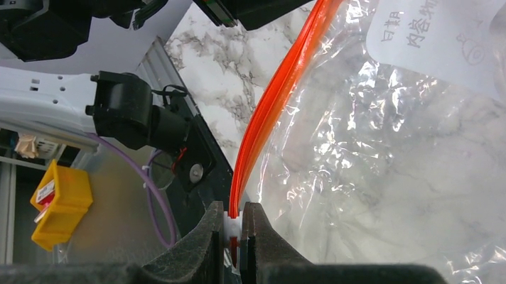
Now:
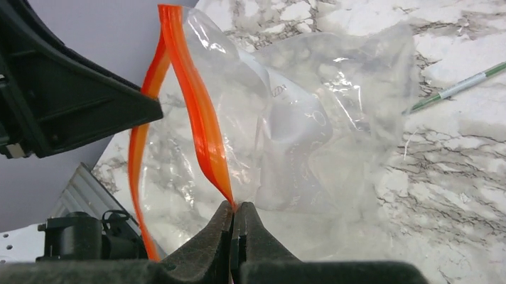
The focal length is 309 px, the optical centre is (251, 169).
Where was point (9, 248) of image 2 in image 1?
[62, 89]
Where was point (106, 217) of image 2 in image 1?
[167, 90]
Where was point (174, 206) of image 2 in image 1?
[231, 89]
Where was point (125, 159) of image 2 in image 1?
[195, 34]
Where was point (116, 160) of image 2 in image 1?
[187, 35]
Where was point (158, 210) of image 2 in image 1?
[216, 91]
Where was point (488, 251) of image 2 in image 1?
out of view
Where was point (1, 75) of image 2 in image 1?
moved
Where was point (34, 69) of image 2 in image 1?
moved
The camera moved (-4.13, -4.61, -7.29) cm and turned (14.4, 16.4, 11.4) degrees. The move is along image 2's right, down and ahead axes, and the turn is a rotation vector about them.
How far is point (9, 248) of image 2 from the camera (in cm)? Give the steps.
In image 1: (62, 89)
Lens distortion: small
With the camera's turn undone = (62, 89) rotated by (-14.4, -16.4, -11.4) degrees = (-92, 216)
Disparity in x = -92 - 9 = -101 px
Pixels from centre = -92 - 251 = -343 px
Depth = (focal length · move right - pixels from centre · move ahead) / disparity = (309 · (-4.13) - (-343) · (-7.29)) / (-101) = (-1276.17 - 2500.47) / (-101) = -3776.64 / (-101) = 37.4 cm
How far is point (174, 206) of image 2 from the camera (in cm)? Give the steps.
In image 1: (231, 89)
Lens distortion: small
With the camera's turn undone = (231, 89) rotated by (-14.4, -16.4, -11.4) degrees = (132, 181)
Disparity in x = 132 - 174 = -42 px
Pixels from centre = 132 - 251 = -119 px
Depth = (focal length · move right - pixels from centre · move ahead) / disparity = (309 · (-4.13) - (-119) · (-7.29)) / (-42) = (-1276.17 - 867.51) / (-42) = -2143.68 / (-42) = 51.0 cm
